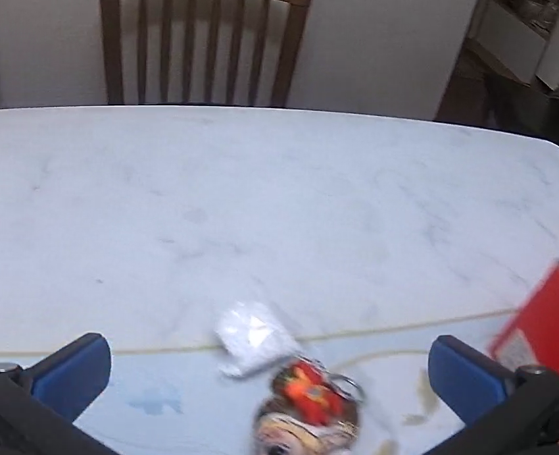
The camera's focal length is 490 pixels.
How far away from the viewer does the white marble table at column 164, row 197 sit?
43.6 cm
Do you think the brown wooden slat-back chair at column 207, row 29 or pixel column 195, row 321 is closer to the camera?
Pixel column 195, row 321
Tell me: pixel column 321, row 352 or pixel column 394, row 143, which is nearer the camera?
Pixel column 321, row 352
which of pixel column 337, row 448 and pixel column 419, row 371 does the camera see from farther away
Pixel column 419, row 371
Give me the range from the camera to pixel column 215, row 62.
108.7 cm
